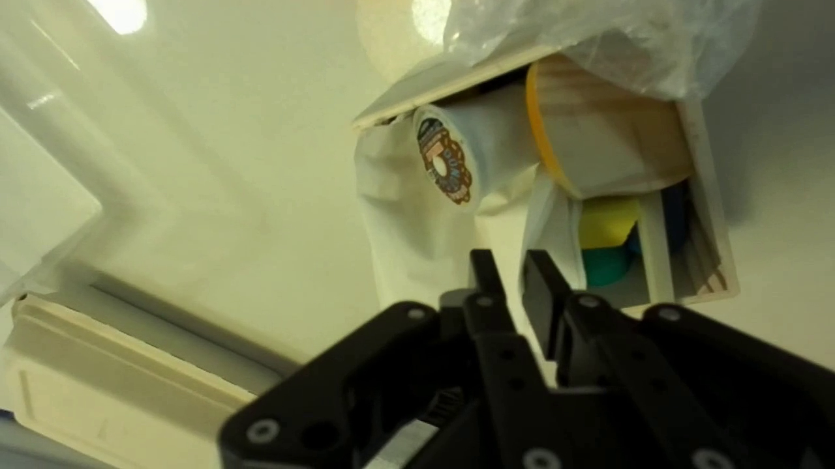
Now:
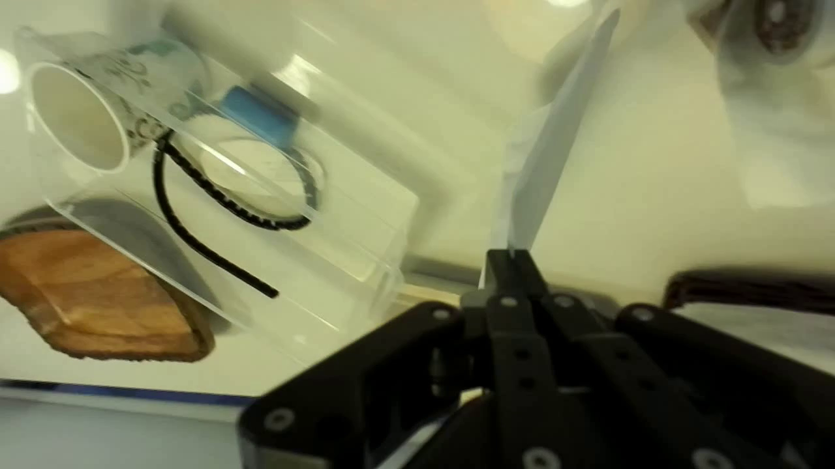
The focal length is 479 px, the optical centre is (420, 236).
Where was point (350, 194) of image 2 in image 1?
[14, 174]
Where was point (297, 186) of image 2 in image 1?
out of view
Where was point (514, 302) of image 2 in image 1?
on the gripper
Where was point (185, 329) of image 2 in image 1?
out of view
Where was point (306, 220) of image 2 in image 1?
out of view
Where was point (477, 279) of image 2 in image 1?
[166, 314]
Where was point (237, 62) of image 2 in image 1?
out of view
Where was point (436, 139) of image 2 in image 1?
[125, 145]
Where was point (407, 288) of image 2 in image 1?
[57, 310]
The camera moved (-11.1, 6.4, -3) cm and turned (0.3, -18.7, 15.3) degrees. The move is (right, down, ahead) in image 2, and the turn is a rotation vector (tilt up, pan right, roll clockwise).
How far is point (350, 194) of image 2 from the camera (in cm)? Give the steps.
In image 1: (14, 174)
Lens distortion: small
Without the rotation = (14, 174) rotated by (-0.3, 18.7, -15.3) degrees = (228, 259)
Parallax in x = 228 - 350 = -122 px
Pixels from centre = 228 - 420 = -192 px
Depth = (focal length × move right - pixels from centre × move ahead) / parallax = (479 × (-11.1) - (-192) × (-3)) / (-122) = (-5316.9 - 576) / (-122) = -5892.9 / (-122) = 48.3 cm
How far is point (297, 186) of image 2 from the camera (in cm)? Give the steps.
In image 1: out of view, so can't triangulate
Estimated depth ≈ 50.0 cm
